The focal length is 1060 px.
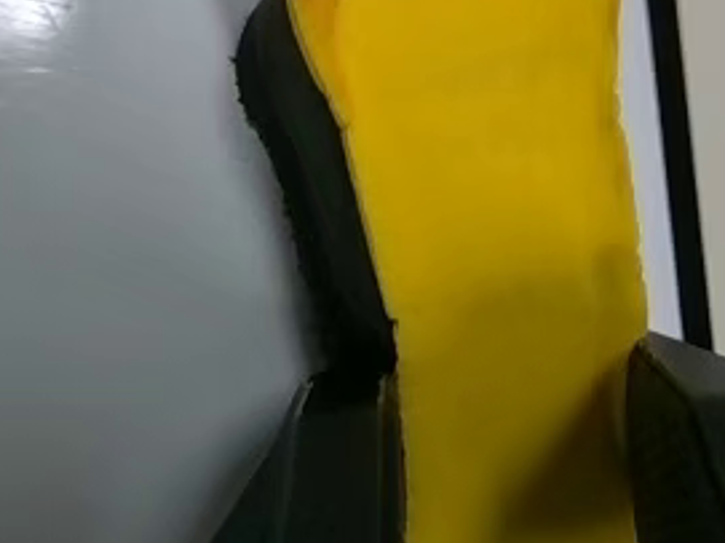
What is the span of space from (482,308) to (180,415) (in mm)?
30

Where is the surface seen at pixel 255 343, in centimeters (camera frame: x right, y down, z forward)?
(-1.0, 0.7, 10.3)

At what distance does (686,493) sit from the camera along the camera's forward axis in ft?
0.249

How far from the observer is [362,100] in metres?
0.087

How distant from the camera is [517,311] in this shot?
0.096 meters

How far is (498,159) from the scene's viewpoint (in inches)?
3.66

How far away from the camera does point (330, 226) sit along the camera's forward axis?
0.093 m

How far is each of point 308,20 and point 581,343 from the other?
1.54 inches

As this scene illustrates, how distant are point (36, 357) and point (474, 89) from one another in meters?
0.044

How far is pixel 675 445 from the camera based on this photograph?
80 mm

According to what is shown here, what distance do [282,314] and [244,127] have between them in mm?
18

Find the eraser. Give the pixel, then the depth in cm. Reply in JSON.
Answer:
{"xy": [474, 290], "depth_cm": 9.4}

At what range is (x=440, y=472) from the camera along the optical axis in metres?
0.092

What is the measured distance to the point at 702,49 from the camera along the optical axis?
0.400ft

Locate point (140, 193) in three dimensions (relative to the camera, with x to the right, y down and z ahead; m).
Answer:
(-0.020, -0.007, 0.097)
